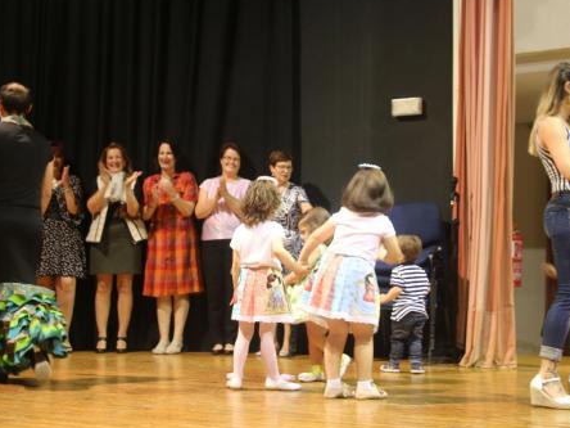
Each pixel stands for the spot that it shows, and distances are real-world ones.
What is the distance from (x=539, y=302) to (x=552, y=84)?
5.01 meters

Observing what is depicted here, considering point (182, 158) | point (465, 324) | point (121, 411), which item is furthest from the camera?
point (182, 158)

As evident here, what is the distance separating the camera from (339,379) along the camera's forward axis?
156 inches

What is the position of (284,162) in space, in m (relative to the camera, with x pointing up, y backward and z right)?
(0.37, -6.47, 0.00)

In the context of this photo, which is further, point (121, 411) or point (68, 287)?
point (68, 287)

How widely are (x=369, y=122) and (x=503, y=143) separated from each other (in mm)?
1141

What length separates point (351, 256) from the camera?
3923 millimetres

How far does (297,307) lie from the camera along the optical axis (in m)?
4.81

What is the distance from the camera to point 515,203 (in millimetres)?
8193

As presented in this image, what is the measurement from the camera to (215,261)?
21.8ft

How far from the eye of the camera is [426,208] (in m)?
6.14

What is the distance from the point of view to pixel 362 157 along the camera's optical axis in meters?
6.65

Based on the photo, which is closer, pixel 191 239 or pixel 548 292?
pixel 191 239

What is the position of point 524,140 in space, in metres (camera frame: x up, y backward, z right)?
(0.68, -8.37, 2.24)

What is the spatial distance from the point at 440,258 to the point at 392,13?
187 cm

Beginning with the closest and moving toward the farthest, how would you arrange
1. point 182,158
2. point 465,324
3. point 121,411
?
point 121,411
point 465,324
point 182,158

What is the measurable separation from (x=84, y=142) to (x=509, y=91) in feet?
11.2

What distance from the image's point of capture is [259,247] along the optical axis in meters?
4.37

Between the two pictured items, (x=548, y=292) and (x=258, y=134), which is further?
(x=548, y=292)

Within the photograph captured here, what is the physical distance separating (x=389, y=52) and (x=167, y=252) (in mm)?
2206

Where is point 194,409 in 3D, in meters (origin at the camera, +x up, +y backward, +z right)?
(-0.76, -3.51, -0.35)

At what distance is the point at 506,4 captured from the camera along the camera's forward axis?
5.87 meters

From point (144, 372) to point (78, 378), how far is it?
0.47 metres
